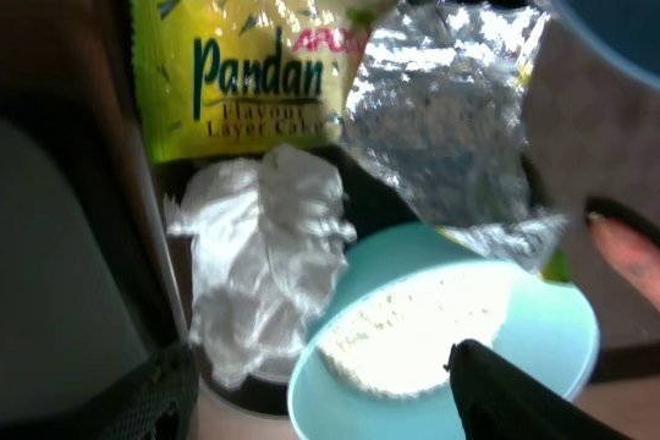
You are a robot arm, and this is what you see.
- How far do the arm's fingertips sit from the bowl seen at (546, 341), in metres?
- Estimated at 0.124 m.
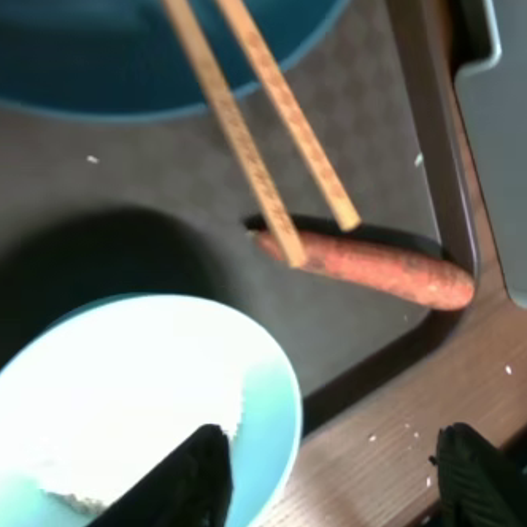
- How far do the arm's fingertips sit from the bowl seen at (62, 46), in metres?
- Estimated at 0.170 m.
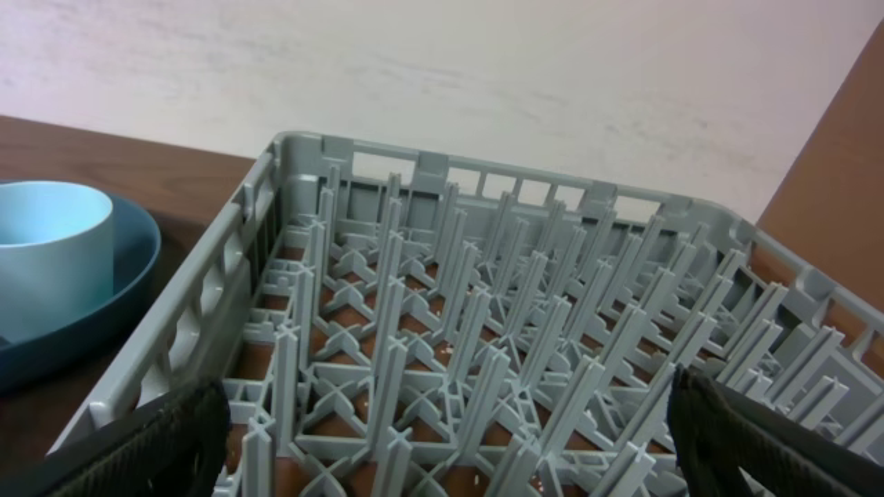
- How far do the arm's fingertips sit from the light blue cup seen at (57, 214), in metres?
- Estimated at 0.314 m.
